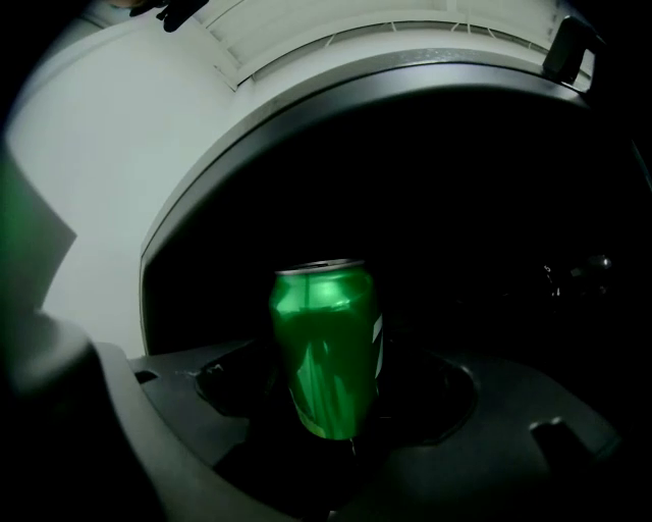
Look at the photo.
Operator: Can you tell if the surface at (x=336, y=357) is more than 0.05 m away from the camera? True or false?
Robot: True
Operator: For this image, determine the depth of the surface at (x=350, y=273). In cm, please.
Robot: 9.6 cm or so.
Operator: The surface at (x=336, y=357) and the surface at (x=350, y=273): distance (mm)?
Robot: approx 55 mm
